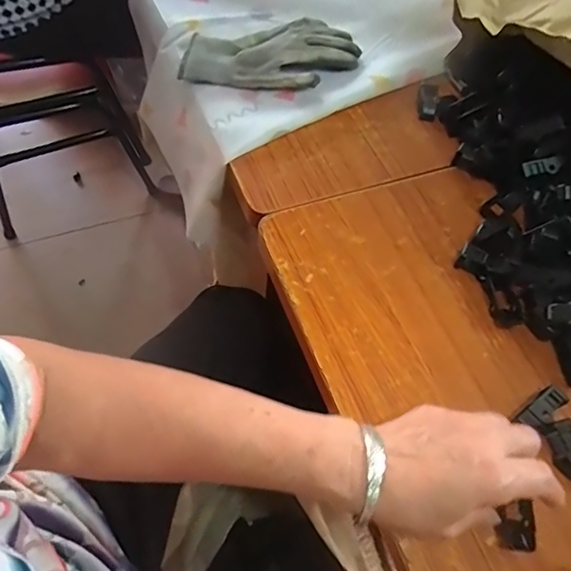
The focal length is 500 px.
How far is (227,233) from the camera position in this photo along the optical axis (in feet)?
3.562

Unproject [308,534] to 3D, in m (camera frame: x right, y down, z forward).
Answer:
(0.035, 0.376, 0.754)

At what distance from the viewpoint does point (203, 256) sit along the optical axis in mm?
1121

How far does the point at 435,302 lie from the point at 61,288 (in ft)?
2.994

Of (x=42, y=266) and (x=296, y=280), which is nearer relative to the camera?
(x=296, y=280)

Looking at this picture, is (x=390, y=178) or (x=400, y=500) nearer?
(x=400, y=500)

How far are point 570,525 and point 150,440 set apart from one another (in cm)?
32.2

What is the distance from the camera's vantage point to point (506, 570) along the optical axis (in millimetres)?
361

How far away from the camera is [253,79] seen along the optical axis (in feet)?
1.918

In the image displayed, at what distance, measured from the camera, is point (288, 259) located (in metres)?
0.481

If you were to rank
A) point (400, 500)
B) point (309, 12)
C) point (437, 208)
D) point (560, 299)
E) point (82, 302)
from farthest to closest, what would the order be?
1. point (82, 302)
2. point (309, 12)
3. point (437, 208)
4. point (560, 299)
5. point (400, 500)

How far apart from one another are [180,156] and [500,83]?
38.6 cm

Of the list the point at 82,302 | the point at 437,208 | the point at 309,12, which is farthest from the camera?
the point at 82,302

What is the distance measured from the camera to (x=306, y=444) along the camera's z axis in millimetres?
311

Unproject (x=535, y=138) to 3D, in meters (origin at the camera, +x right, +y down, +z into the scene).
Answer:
(0.260, -0.153, 0.519)

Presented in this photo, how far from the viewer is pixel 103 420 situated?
0.985 feet

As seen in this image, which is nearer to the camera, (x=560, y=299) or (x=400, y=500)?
(x=400, y=500)

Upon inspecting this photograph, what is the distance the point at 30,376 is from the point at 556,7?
0.617 meters

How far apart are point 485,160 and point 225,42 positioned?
0.343m

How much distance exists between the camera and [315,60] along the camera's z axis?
23.12 inches

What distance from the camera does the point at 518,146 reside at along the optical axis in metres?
0.519

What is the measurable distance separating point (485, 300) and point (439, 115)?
0.241 meters

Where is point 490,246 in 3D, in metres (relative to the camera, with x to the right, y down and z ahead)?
(0.197, -0.037, 0.480)
